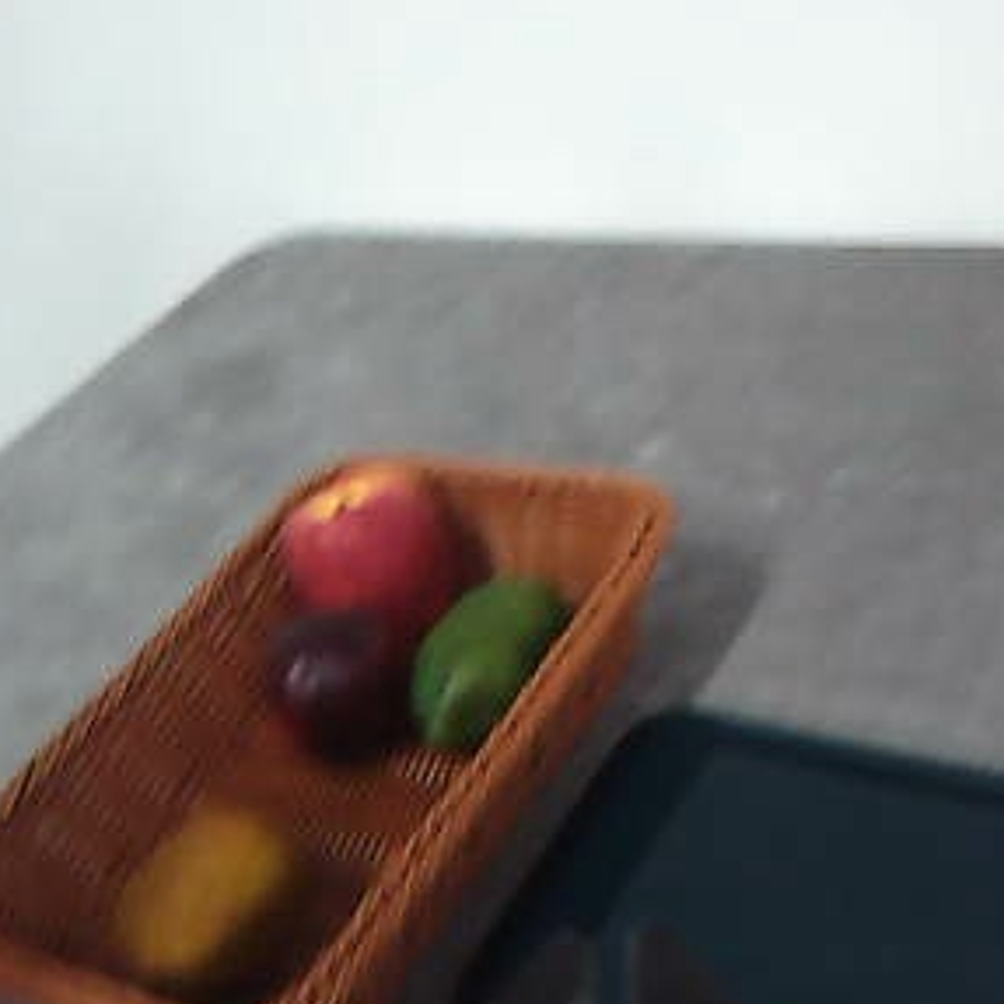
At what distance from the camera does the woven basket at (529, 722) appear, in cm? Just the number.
55.0
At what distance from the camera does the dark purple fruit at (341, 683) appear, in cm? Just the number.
60.0
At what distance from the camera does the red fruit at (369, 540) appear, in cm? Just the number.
63.8
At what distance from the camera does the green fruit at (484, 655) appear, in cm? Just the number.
58.6
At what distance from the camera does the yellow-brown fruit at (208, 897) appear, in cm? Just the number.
52.6
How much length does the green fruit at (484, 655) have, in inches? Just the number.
2.9
